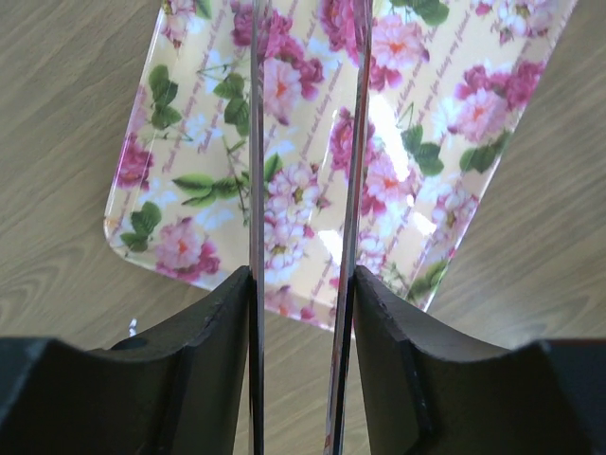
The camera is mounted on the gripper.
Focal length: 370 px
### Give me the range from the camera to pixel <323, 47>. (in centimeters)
21.8cm

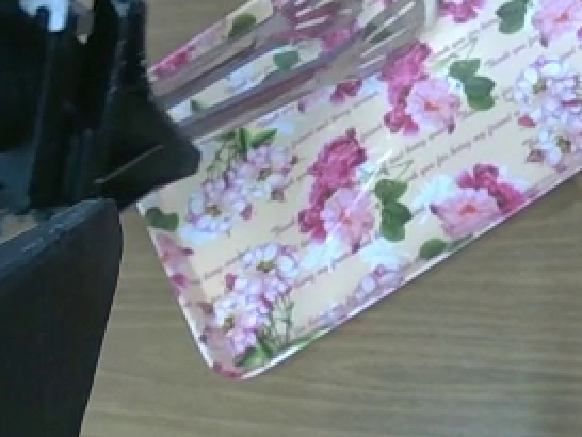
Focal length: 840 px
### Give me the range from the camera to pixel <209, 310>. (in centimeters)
48.7cm

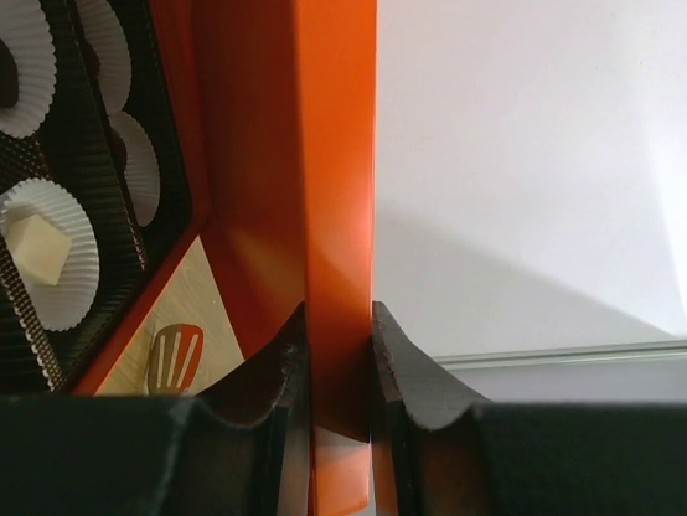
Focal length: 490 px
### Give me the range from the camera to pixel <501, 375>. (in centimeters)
111.4cm

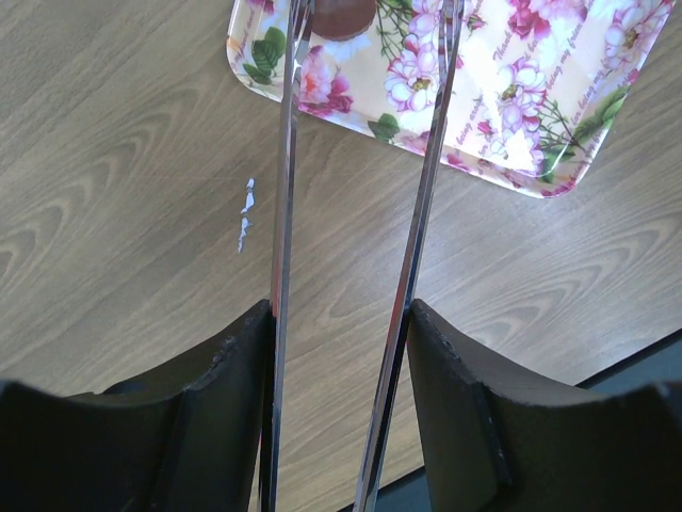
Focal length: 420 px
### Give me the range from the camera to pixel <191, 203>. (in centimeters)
26.3cm

